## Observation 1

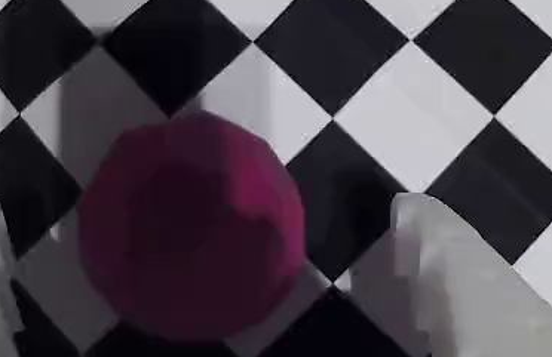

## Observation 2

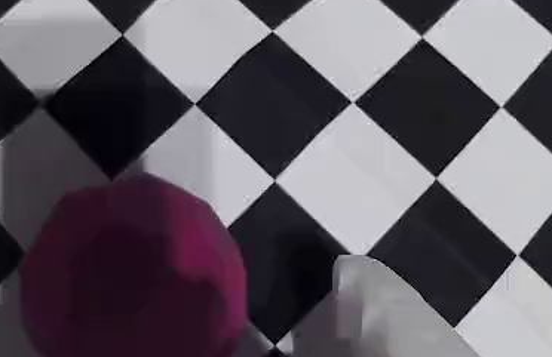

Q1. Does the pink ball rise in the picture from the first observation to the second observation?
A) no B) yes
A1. A

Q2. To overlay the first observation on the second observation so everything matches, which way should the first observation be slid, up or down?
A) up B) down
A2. B

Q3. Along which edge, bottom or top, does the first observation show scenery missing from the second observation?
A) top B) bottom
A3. B

